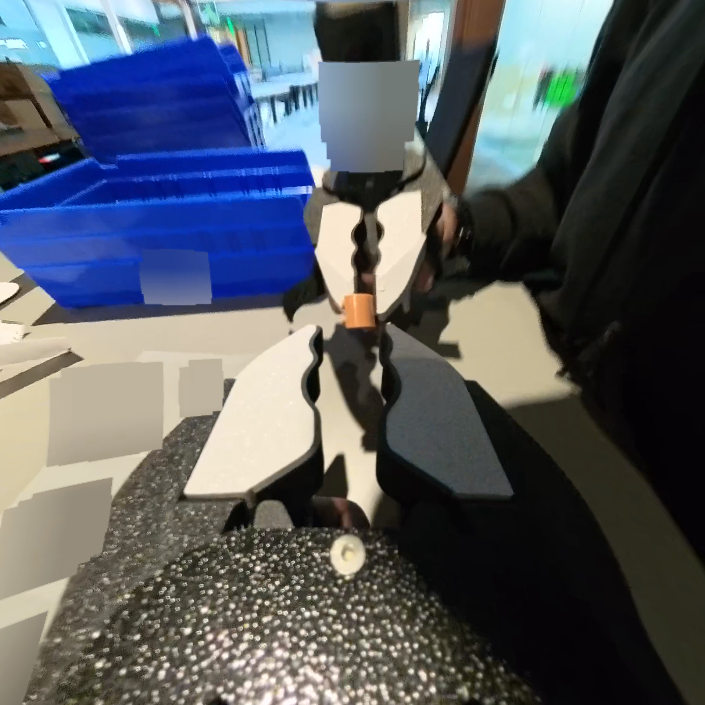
Pick the nearer of the grey table located at column 496, row 343 and the spot at column 232, row 169.
grey table located at column 496, row 343

From the camera's viewpoint, is the spot at column 241, row 93 closer in than the spot at column 625, row 216? Reply YES or NO.
NO

Tell me the distance from the viewpoint to the spot at column 654, row 622. [cm] Roughly is fine. Just the number.
13

Say the depth of the spot at column 190, row 337. [cm] Roughly is fine. Just the number.
28

i need the depth for the spot at column 482, row 497
[cm] Roughly is fine. Just the number.
6

The spot at column 621, row 99 is how far from the grey table located at column 496, row 343? [cm] Roughly is fine. Just the number.
18

